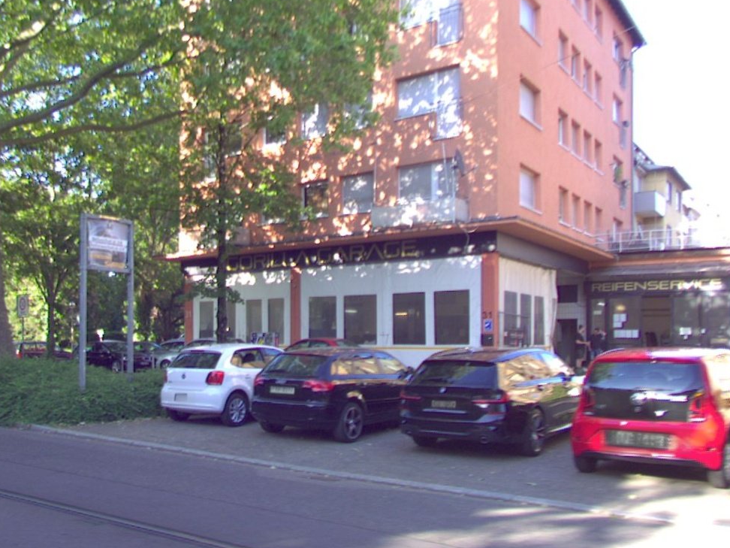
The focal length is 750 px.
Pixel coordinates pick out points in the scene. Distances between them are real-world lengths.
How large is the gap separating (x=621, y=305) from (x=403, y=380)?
29.8m

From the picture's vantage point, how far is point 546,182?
2766 centimetres

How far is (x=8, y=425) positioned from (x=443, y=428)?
322 inches

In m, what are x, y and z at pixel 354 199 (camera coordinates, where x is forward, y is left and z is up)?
(26.31, 0.42, 2.48)

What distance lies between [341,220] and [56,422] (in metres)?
14.8

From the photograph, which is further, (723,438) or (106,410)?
(106,410)

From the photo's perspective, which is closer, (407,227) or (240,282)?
(407,227)

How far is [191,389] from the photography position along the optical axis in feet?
42.4

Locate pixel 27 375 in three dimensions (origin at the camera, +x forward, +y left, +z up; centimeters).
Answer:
(1448, 693, -200)

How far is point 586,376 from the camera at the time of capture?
31.0ft

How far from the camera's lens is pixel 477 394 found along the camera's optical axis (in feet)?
33.9

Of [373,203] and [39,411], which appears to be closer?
[39,411]

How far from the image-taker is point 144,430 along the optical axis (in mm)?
12282

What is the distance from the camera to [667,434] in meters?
8.90

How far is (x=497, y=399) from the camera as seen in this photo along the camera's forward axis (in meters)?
10.2

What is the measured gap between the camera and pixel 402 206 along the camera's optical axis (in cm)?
2400

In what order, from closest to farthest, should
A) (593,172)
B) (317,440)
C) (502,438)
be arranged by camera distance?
(502,438), (317,440), (593,172)

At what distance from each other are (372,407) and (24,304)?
24.7m

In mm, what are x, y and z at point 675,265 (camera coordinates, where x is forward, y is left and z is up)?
(31570, -11747, 224)

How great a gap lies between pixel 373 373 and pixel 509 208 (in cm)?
1300

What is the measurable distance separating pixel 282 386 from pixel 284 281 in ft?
53.1

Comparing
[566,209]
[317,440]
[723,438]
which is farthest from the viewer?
[566,209]

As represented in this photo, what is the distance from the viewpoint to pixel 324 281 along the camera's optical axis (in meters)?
26.7
